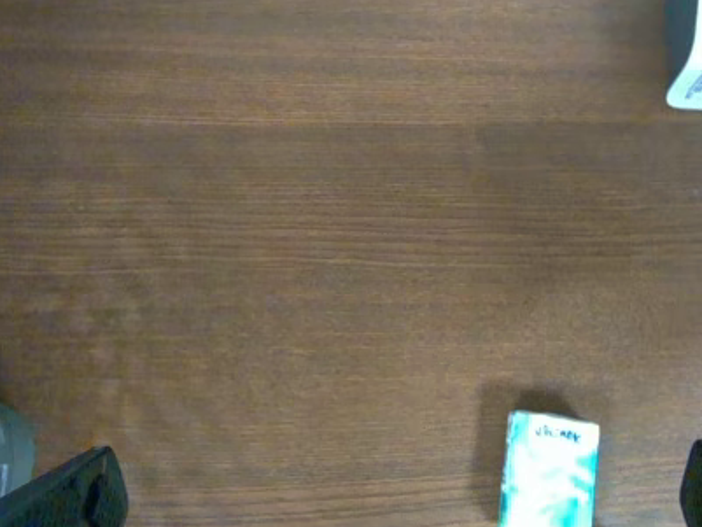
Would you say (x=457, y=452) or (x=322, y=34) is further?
(x=322, y=34)

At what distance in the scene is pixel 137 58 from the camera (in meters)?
0.437

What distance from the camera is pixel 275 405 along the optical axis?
0.379 meters

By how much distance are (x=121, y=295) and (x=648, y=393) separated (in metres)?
0.362

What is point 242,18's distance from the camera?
437mm

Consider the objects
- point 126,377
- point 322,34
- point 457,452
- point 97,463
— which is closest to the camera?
point 97,463

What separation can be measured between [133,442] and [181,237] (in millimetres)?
139

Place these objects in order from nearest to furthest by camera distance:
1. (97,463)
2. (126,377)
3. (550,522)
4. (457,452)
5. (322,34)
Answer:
1. (97,463)
2. (550,522)
3. (457,452)
4. (126,377)
5. (322,34)

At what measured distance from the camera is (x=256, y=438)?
14.79 inches

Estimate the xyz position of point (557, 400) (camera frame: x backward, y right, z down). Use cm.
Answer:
(-36.4, 13.7, 9.1)

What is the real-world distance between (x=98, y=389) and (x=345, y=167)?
223 mm

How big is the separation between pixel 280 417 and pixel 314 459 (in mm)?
35

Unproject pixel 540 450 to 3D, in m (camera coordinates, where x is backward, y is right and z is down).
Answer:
(-0.332, 0.115, 0.114)

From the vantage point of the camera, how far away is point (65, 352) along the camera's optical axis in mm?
397

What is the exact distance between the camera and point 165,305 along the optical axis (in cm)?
39.8

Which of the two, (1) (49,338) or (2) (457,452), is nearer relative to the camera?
(2) (457,452)

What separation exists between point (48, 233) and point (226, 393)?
0.169 m

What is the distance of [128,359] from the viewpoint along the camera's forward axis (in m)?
0.393

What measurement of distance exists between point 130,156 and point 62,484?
37.4 centimetres

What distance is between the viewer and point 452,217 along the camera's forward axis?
394 millimetres

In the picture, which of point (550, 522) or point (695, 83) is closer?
point (550, 522)

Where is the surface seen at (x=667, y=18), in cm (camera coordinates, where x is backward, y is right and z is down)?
(-40.3, 23.6, -18.3)

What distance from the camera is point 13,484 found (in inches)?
13.70
